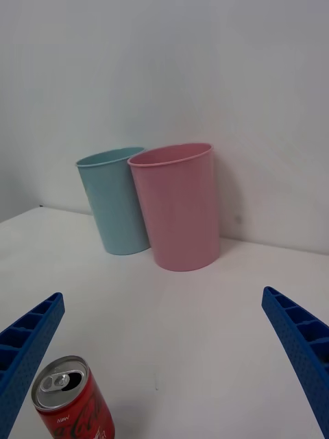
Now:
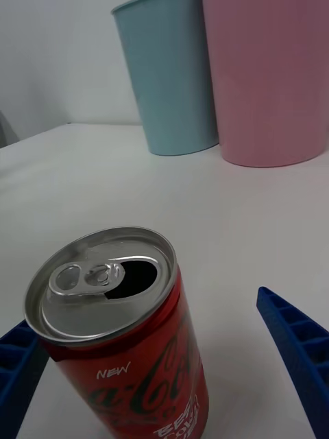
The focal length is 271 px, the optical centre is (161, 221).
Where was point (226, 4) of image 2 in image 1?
[143, 183]
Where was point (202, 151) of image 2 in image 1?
[141, 251]
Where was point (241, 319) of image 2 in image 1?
[140, 388]
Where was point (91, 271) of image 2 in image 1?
[56, 379]
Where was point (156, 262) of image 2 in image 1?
[81, 372]
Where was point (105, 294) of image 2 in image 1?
[61, 389]
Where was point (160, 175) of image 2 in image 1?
[109, 275]
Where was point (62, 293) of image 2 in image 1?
[45, 390]
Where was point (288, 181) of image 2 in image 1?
[189, 284]
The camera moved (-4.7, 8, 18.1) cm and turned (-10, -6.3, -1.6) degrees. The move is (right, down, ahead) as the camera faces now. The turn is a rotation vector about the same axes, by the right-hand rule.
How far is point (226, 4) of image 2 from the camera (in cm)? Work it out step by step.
Match in image 1: (143, 183)
Lens distortion: too large to triangulate
Depth ≈ 28.3 cm
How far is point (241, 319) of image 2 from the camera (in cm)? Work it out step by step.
Match in image 1: (140, 388)
Lens distortion: small
Without the rotation = (140, 388) rotated by (10, 6.3, 1.6) degrees = (167, 328)
Parallax in x = 167 - 241 = -74 px
Pixels from centre = 167 - 161 = 6 px
Depth = (focal length · move right - pixels from centre · move ahead) / parallax = (271 · (-4.7) - 6 · 18.1) / (-74) = (-1273.7 - 108.6) / (-74) = -1382.3 / (-74) = 18.7 cm
